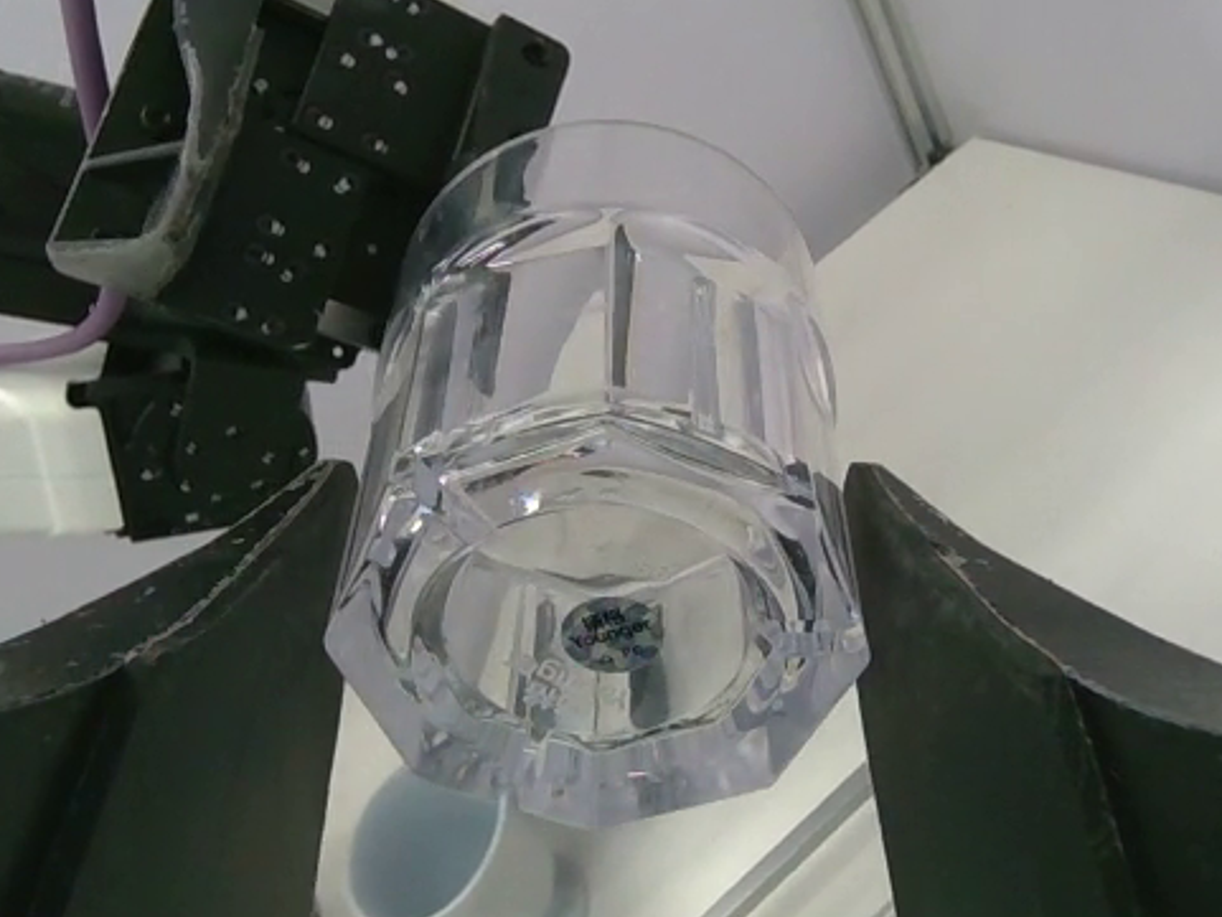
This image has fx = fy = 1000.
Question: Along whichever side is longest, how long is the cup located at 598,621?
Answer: 10.9 centimetres

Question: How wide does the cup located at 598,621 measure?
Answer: 6.1 centimetres

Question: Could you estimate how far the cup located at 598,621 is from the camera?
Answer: 12.2 centimetres

